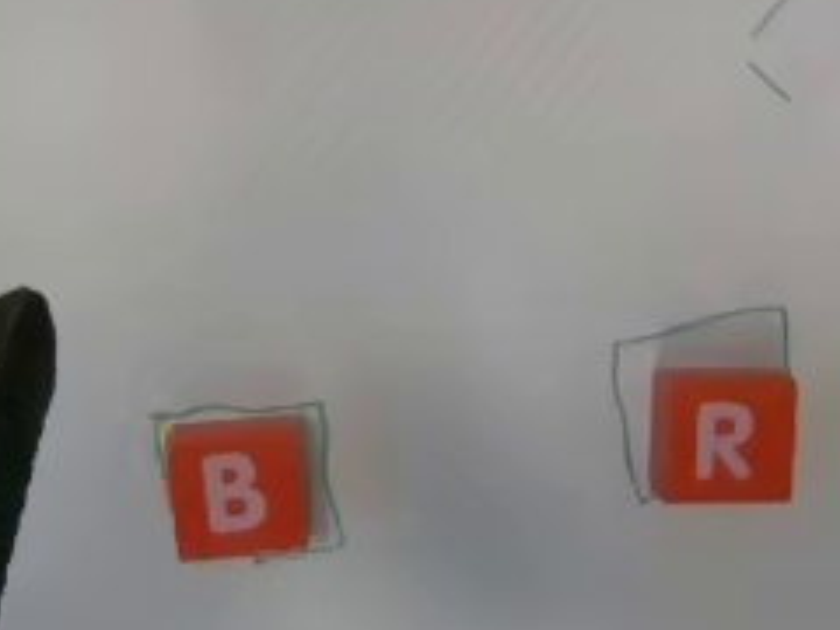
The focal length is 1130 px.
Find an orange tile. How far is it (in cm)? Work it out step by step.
Location: (722, 435)
Opposite edges: (652, 435), (796, 435)
Size in the image = 796 - 652 = 144 px
Actual size ≈ 3.3 cm
Depth = focal length · actual size / size in the image = 1130 · 3.3 / 144 = 25.9 cm
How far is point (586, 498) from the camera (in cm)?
27.2
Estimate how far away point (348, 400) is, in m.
0.267
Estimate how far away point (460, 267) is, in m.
0.263
